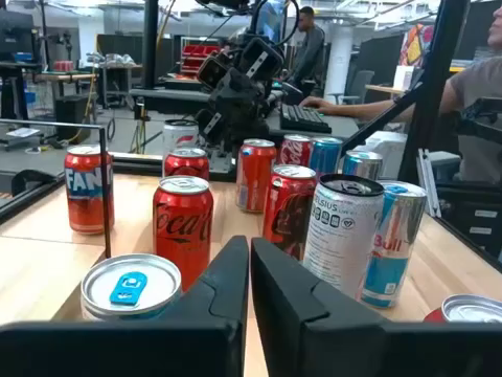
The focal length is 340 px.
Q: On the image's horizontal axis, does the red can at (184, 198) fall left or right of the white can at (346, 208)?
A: left
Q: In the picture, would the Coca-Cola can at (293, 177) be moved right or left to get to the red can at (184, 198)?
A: left
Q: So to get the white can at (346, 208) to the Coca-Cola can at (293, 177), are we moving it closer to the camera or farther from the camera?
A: farther
